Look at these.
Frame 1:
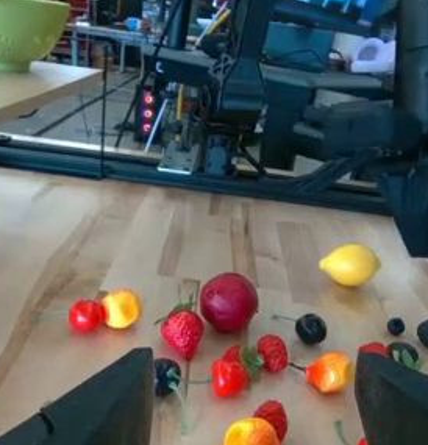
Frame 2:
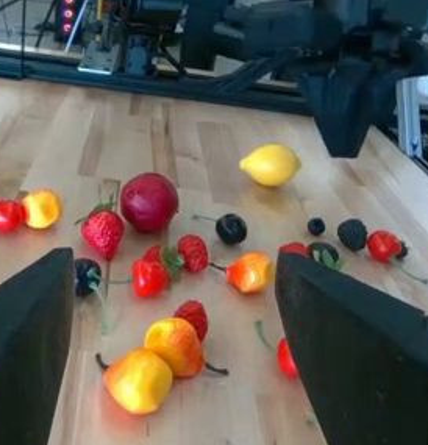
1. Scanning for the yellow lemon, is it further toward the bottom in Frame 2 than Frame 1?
No.
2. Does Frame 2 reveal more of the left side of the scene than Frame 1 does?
No.
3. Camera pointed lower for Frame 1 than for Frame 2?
No.
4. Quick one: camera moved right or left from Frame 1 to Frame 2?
Right.
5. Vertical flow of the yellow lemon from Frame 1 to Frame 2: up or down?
Up.
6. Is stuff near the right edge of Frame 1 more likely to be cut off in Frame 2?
No.
